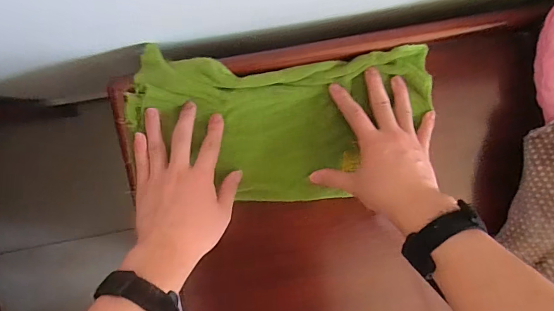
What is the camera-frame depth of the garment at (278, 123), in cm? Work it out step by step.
Edge pixels: (125, 109), (431, 109)
Real size across the view ≈ 33.4 cm
Size in pixels = 431 − 125 = 306 px
Focal length ≈ 400 px
Distance from the camera = focal length × real size / size in pixels = 400 × 33.4 / 306 = 43.7 cm
